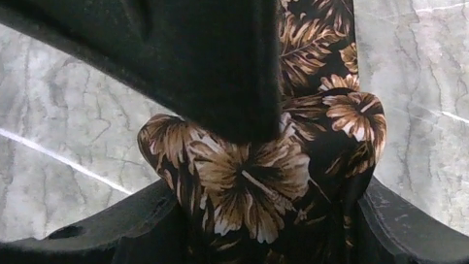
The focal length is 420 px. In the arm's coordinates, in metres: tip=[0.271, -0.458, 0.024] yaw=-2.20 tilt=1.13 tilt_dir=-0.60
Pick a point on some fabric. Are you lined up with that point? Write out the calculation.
Fabric: at (268, 194)
Spot straight below the gripper: (279, 158)
Offset right in the picture ≈ 0.003 m
Offset up in the picture ≈ -0.014 m
Picture right, in the arm's axes = (cos(yaw), sin(yaw)) = (cos(-2.20), sin(-2.20)) = (-0.589, -0.808)
Picture up, in the arm's axes = (-sin(yaw), cos(yaw)) = (0.808, -0.589)
Move = offset right × picture right + offset up × picture up = 0.003 × (-0.589, -0.808) + (-0.014) × (0.808, -0.589) = (-0.013, 0.006) m
Target = tip + move = (0.271, -0.458) + (-0.013, 0.006) = (0.258, -0.452) m
Length of the move = √((-0.013)² + 0.006²) = 0.014 m
Lined up (within 0.02 m)? 0.014 < 0.02, so yes
